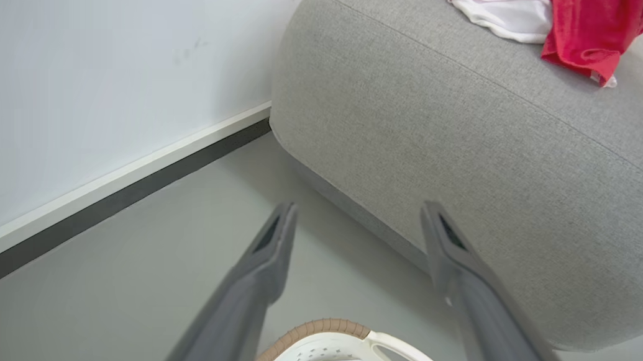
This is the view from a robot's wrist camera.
farther from camera: the dark strip seen at [109, 206] or the white wall seen at [78, 42]? Answer in a sentence.
Answer:
The dark strip is more distant.
Depth estimate for the spot at [501, 250], please. Use millimeters. Tell me briefly.
Answer:
Estimated at 306 mm.
How far is the spot at [427, 114] from me, looking through this camera? Use millimeters. Answer in a sentence.
Answer:
Its depth is about 300 mm.
Tell me the distance from the viewpoint to the spot at [38, 255]. Use millimeters. Answer in a sentence.
Answer:
I'd estimate 404 mm.
